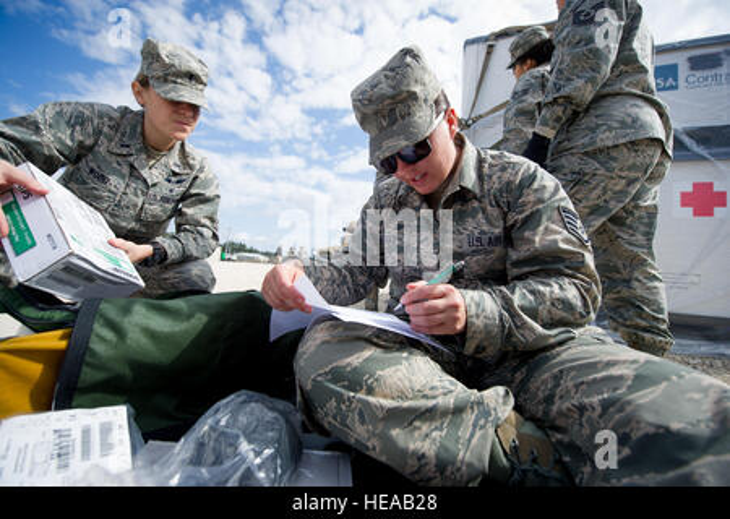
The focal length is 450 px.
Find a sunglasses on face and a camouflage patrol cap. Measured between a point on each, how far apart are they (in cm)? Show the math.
Sunglasses on face: pixel (409, 153), depth ≈ 81.2 cm
Camouflage patrol cap: pixel (398, 104), depth ≈ 81.3 cm
Offset across the image ≈ 9.1 cm
Depth offset = 81.3 − 81.2 = 0.1 cm
Straight-line distance = √(offset across the image² + depth offset²) = √(9.1² + 0.1²) = 9.1 cm
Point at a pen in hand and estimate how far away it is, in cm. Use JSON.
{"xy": [440, 279], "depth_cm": 70.6}
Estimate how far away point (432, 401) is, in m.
0.596
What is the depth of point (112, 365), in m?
0.699
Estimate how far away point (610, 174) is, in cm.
121.0
